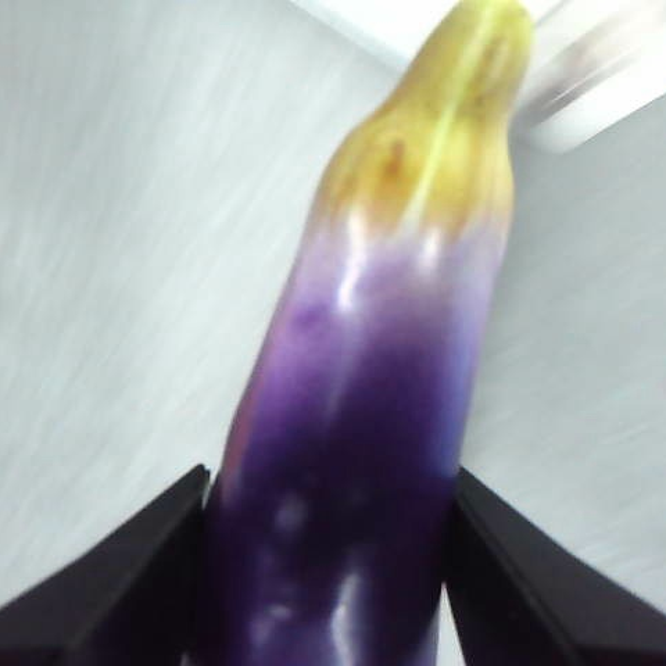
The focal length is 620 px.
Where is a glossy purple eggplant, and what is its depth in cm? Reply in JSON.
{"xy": [407, 319], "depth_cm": 9.0}
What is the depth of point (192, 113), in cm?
26.4
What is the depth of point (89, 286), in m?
0.258
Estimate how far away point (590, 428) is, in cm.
29.5
